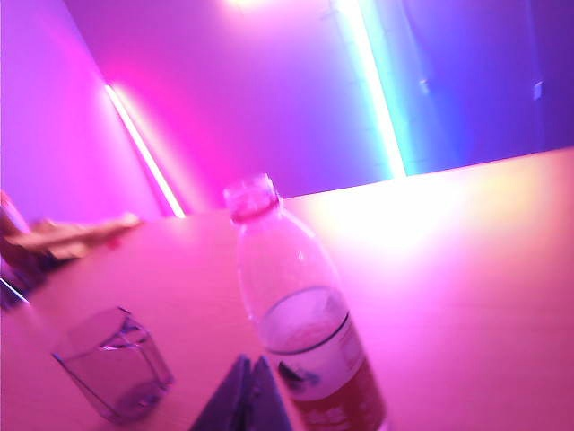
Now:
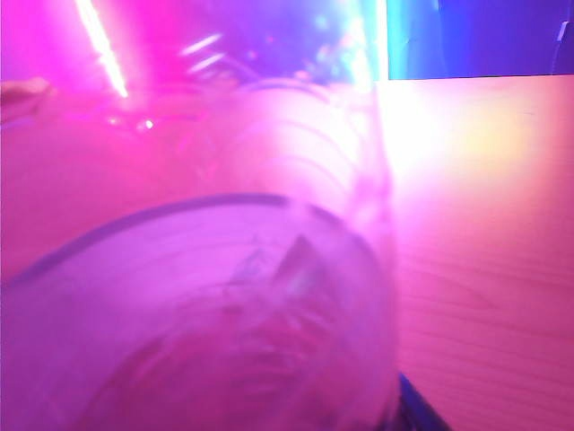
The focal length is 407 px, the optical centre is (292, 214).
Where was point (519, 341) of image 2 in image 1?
[451, 331]
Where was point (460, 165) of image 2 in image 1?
[428, 238]
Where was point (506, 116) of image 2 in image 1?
[459, 198]
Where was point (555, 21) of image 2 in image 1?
[529, 82]
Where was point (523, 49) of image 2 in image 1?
[507, 109]
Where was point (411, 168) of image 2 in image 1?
[399, 244]
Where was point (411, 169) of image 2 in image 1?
[399, 244]
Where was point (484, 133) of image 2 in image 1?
[444, 213]
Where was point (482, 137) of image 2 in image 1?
[443, 216]
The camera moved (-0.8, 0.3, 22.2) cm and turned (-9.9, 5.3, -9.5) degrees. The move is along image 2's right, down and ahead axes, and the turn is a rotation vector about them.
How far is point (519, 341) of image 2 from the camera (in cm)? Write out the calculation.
Match in image 1: (451, 331)
Lens distortion: small
Corrected for the turn = (451, 331) rotated by (9.9, -5.3, 9.5) degrees = (390, 276)
Parallax in x = 390 − 519 = -129 px
Pixels from centre = 390 − 292 = 98 px
Depth = (focal length × move right − pixels from centre × move ahead) / parallax = (407 × (-0.8) − 98 × 22.2) / (-129) = (-325.6 − 2175.6) / (-129) = -2501.2 / (-129) = 19.4 cm
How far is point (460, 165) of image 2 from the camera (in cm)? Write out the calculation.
Match in image 1: (428, 238)
Lens distortion: small
Corrected for the turn = (428, 238) rotated by (9.9, -5.3, 9.5) degrees = (388, 187)
Parallax in x = 388 − 460 = -72 px
Pixels from centre = 388 − 292 = 96 px
Depth = (focal length × move right − pixels from centre × move ahead) / parallax = (407 × (-0.8) − 96 × 22.2) / (-72) = (-325.6 − 2131.2) / (-72) = -2456.8 / (-72) = 34.1 cm
